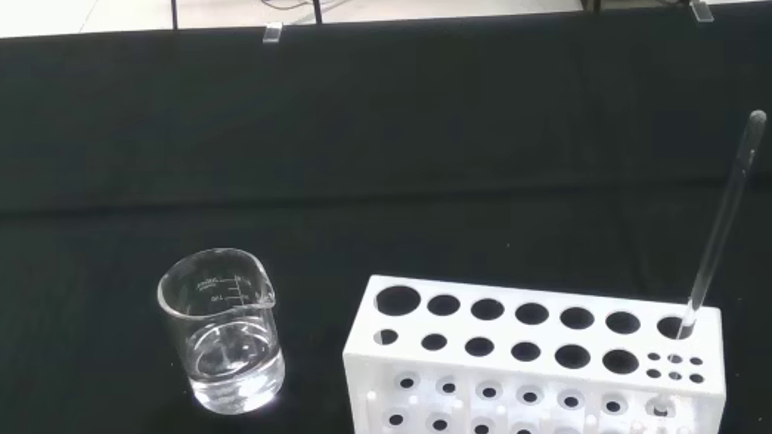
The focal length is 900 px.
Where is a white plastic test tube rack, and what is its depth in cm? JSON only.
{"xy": [533, 397], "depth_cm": 54.8}
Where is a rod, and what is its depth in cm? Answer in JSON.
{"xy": [753, 132], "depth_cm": 45.6}
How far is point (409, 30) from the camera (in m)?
1.044
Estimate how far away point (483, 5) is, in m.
2.652
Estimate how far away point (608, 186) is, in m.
0.810
